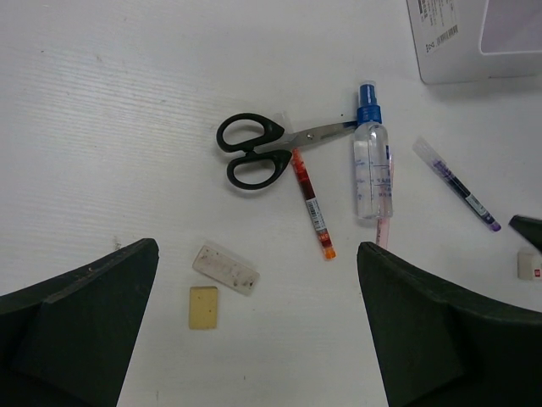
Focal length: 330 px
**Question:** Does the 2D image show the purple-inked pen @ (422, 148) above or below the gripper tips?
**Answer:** The purple-inked pen @ (422, 148) appears above the gripper tips in the 2D image.

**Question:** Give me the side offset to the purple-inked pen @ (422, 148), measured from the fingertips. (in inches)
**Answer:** My estimate is 6.7 inches right.

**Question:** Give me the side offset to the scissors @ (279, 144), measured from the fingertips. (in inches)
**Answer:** My estimate is 0.6 inches right.

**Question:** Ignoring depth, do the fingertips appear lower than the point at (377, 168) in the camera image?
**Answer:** Yes.

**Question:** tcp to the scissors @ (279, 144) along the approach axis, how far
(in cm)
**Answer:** About 14.7 centimetres along the axis.

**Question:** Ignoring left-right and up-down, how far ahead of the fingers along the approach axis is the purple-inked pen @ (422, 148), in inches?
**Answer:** About 7.5 inches.

